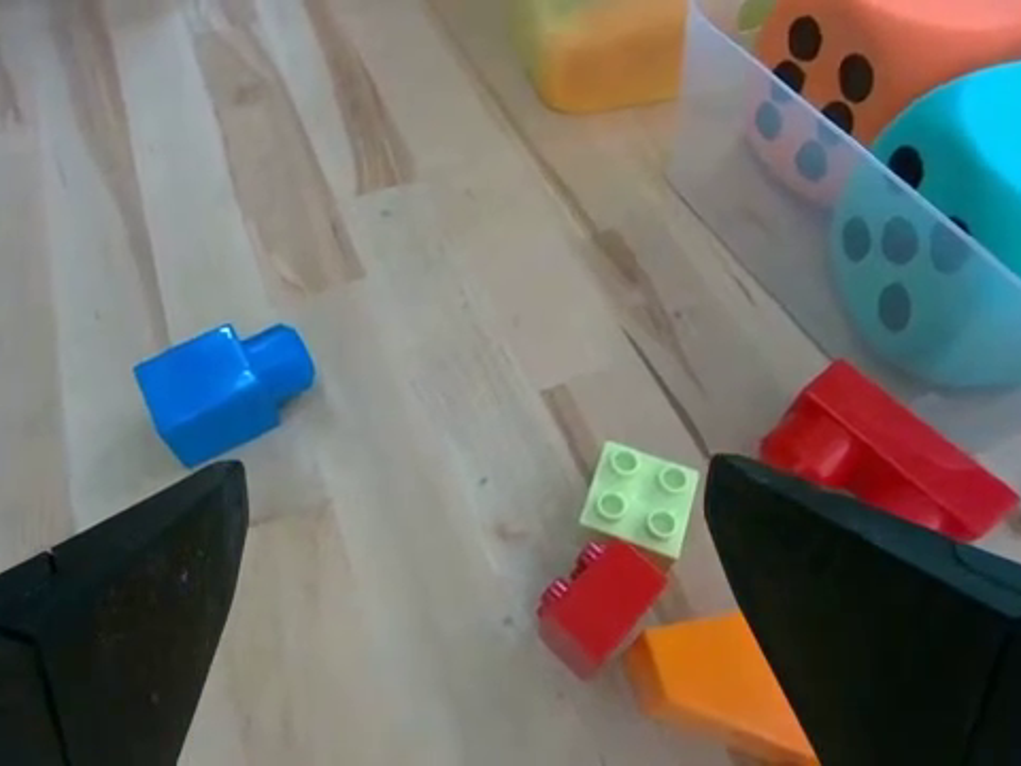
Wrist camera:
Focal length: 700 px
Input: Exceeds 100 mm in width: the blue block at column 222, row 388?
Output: No.
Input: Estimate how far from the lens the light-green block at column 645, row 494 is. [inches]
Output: 8.7 in.
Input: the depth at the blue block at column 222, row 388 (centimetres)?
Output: 23.8 cm.
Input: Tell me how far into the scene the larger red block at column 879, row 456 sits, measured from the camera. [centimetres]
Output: 21.3 cm.
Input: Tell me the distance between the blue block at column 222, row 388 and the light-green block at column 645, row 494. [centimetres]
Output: 14.5 cm.
